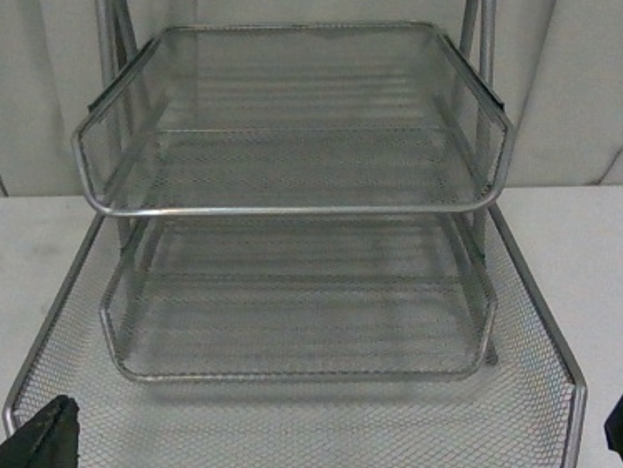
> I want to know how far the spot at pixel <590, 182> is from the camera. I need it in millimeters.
Roughly 720 millimeters from the viewpoint.
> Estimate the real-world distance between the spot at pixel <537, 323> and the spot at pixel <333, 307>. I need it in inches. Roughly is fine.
roughly 10 inches
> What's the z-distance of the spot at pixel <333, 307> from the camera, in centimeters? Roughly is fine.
Its depth is about 55 centimeters.
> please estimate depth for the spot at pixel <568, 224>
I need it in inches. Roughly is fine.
I'd estimate 27 inches.
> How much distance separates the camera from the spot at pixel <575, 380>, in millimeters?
Close to 269 millimeters.
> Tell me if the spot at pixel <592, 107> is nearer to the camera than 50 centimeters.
No.
